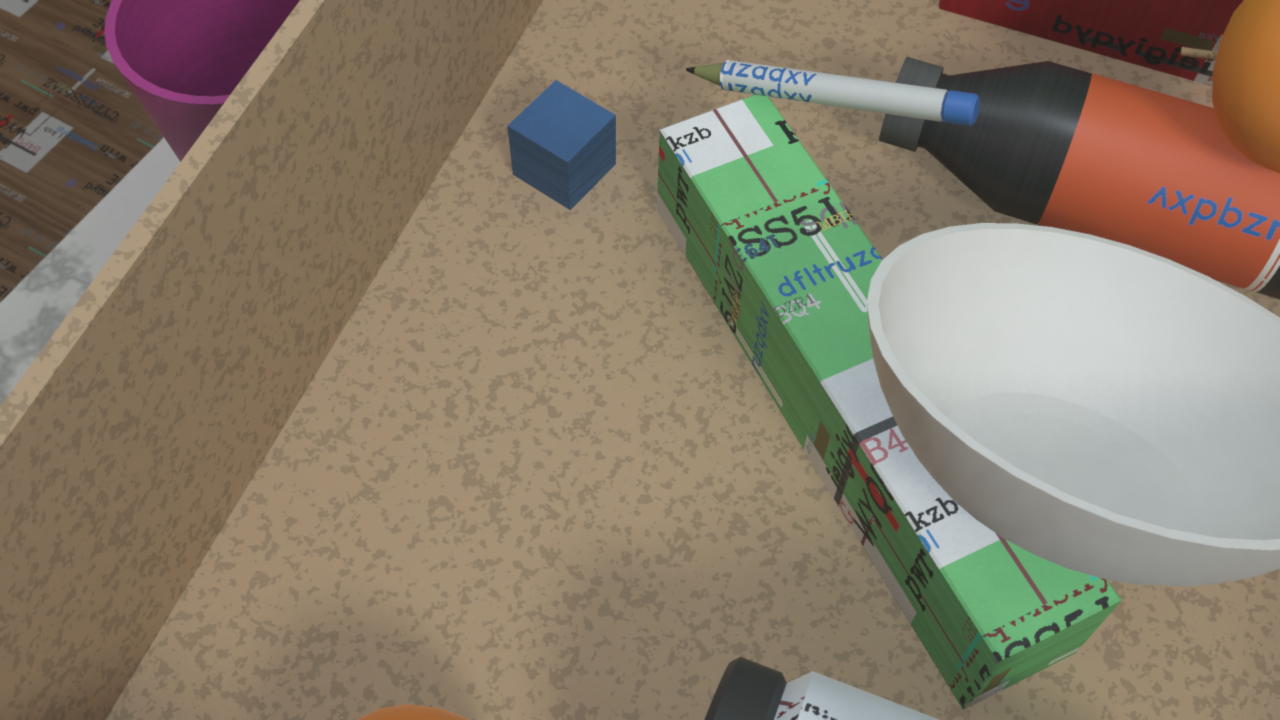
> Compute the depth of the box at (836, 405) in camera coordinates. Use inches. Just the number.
15.1
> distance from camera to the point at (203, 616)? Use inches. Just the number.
15.6
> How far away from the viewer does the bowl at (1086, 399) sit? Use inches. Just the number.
15.3
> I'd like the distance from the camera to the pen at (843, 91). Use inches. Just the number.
16.7
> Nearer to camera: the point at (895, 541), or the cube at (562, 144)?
point at (895, 541)
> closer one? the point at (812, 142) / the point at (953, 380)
point at (953, 380)
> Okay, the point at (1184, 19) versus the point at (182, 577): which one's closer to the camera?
point at (182, 577)
